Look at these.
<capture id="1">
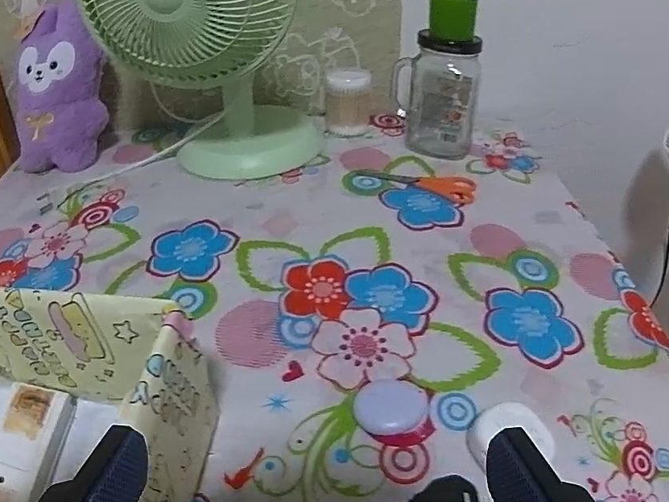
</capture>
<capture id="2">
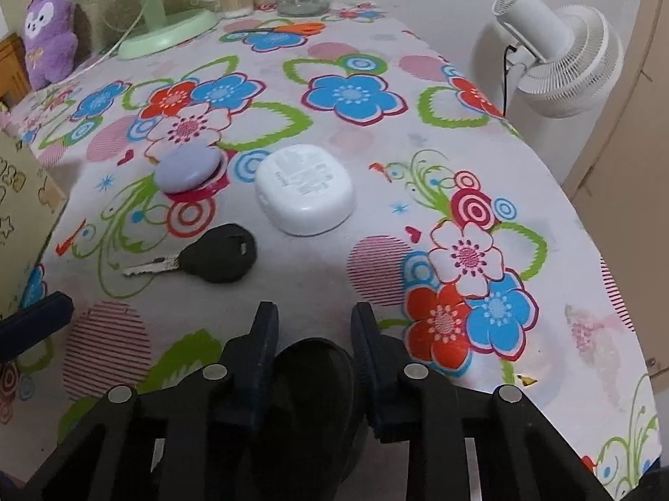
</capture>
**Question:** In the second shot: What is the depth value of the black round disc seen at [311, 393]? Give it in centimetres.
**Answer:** The camera is 9.6 centimetres from the black round disc seen at [311, 393].

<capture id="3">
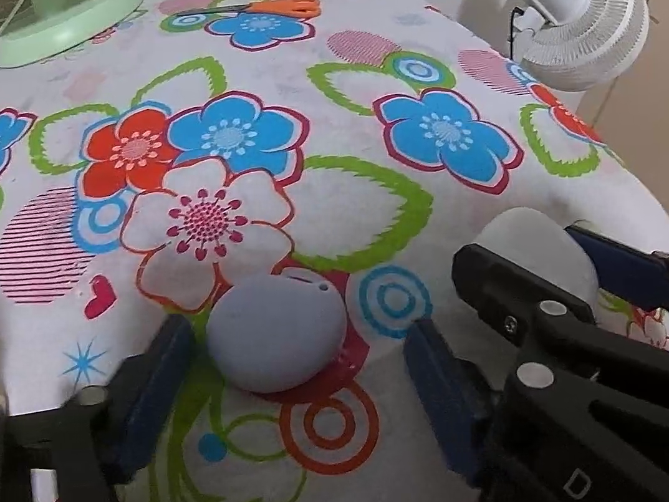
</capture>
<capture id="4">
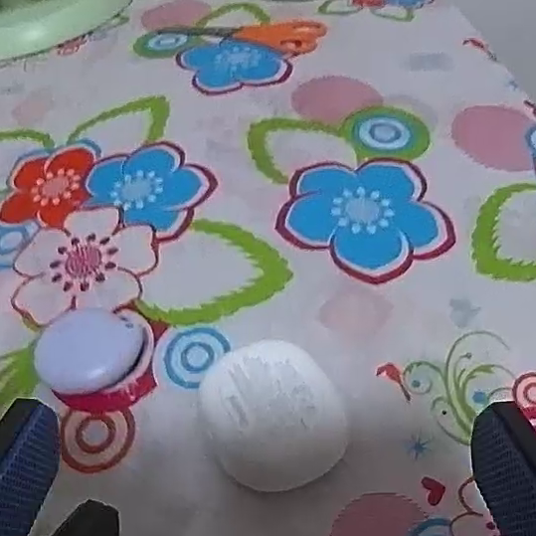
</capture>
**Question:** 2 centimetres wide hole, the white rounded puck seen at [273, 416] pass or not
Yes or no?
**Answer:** no

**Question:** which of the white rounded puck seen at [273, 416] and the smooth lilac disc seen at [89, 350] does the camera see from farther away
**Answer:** The smooth lilac disc sits farther back.

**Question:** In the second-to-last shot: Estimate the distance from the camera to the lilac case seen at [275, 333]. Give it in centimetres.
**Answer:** Maybe 11.4 centimetres.

